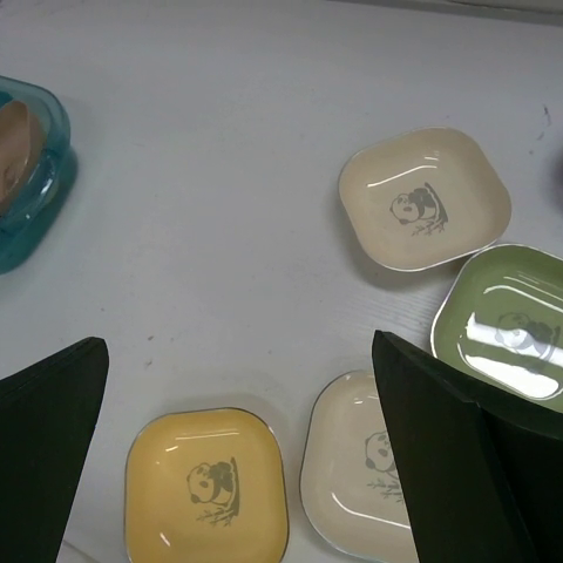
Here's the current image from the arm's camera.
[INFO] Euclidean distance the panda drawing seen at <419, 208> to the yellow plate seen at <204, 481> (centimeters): 33.7
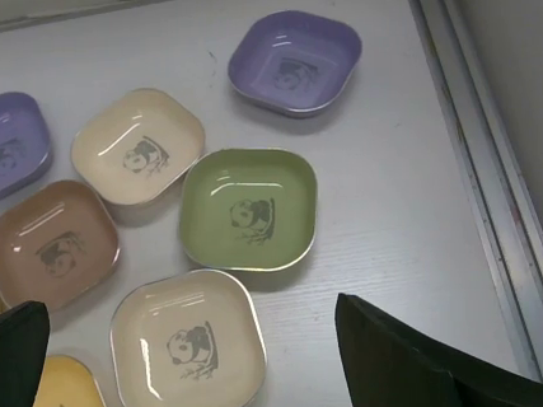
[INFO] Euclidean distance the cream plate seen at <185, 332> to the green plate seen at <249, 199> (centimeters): 16.4
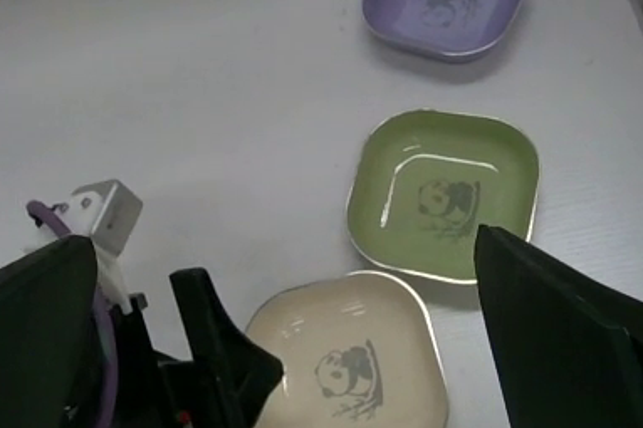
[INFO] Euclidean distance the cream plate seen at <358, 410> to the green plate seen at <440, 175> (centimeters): 20.1
